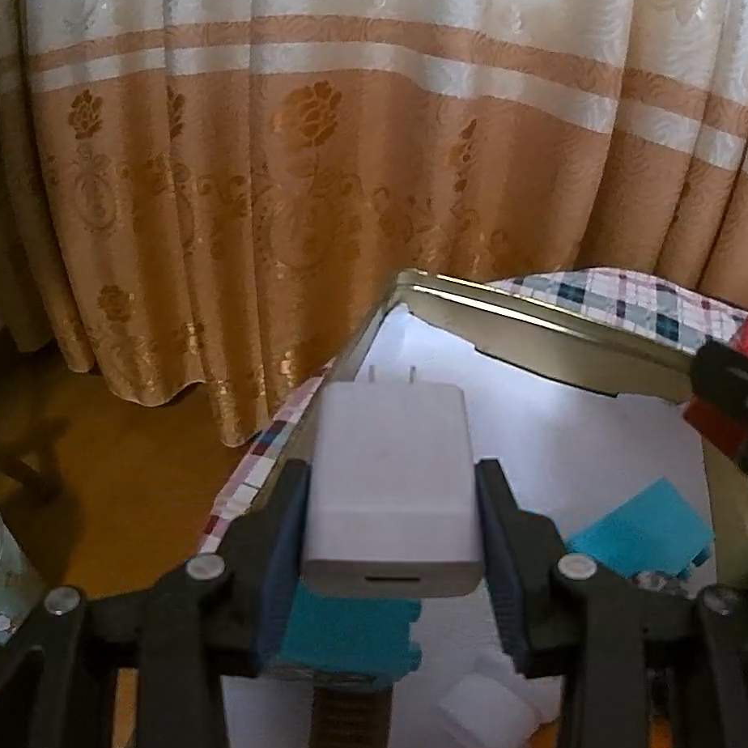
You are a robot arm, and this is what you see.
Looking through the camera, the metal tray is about 0.263m away.
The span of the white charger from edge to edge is 0.037m.
